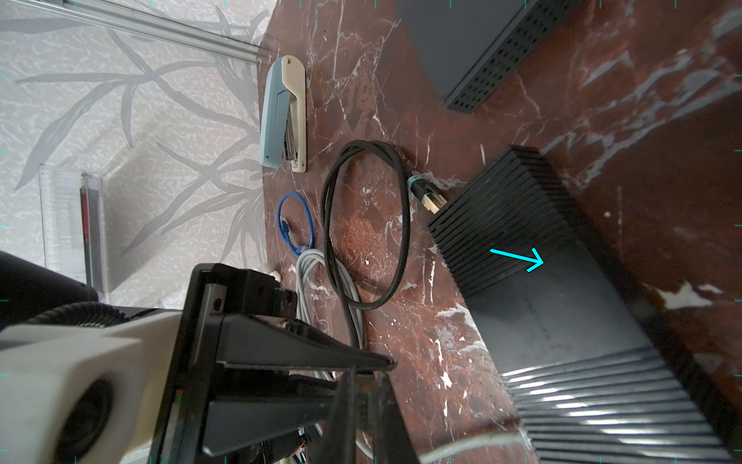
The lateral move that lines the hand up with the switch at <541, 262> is 8.2 centimetres to the right.
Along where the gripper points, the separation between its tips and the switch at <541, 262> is 3.6 centimetres.
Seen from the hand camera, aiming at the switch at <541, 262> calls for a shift up.
